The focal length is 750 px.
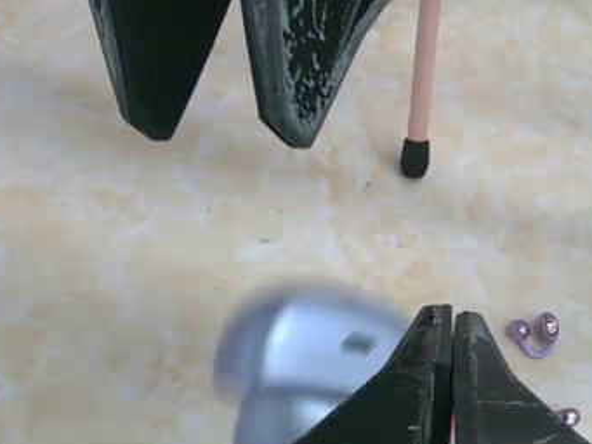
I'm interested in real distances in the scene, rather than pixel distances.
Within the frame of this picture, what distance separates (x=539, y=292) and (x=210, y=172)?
223 mm

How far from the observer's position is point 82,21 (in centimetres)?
58.0

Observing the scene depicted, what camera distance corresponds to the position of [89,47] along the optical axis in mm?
563

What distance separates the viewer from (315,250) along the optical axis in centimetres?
46.7

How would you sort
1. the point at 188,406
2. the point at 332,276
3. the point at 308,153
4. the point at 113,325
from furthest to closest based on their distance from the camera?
1. the point at 308,153
2. the point at 332,276
3. the point at 113,325
4. the point at 188,406

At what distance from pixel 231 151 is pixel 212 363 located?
15.5 cm

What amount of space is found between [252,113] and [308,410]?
0.740 ft

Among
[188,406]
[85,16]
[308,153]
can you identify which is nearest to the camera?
[188,406]

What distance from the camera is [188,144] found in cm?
51.4

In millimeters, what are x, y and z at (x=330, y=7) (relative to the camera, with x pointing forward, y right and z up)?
(151, 7, 42)

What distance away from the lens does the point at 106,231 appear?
0.465m

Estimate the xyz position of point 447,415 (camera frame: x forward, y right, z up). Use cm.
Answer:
(9.2, 1.9, -2.4)

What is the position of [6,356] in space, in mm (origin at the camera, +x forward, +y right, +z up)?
(413, -143, -68)

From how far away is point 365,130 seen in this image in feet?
1.764

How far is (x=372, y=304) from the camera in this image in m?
0.446

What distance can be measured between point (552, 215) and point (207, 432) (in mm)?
270

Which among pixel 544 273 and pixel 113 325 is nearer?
pixel 113 325

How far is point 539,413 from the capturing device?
0.291 ft

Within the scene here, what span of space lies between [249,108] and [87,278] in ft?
0.549

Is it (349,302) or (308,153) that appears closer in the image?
(349,302)

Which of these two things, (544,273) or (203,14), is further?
(544,273)

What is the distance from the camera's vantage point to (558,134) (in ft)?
1.816

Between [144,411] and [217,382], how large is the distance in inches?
1.50
